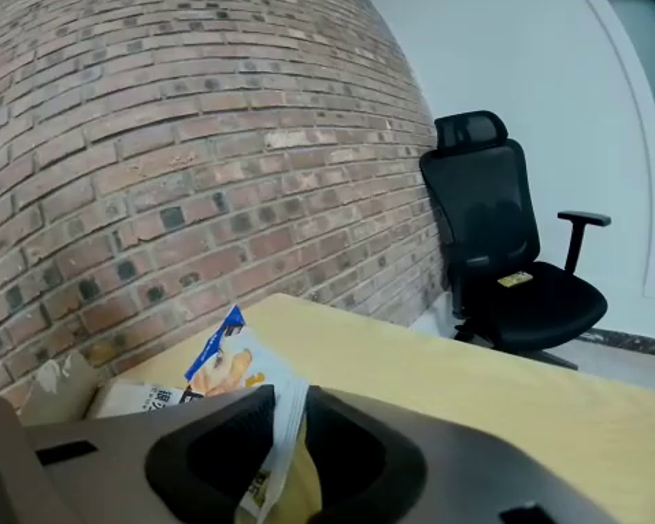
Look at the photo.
| lens-to-spot at (282, 305) distance | 38.2 centimetres |
| the spot at (347, 205) vs the spot at (366, 339) nearer | The spot at (366, 339) |
| real distance the spot at (347, 205) to the spot at (270, 111) | 32.5 centimetres |
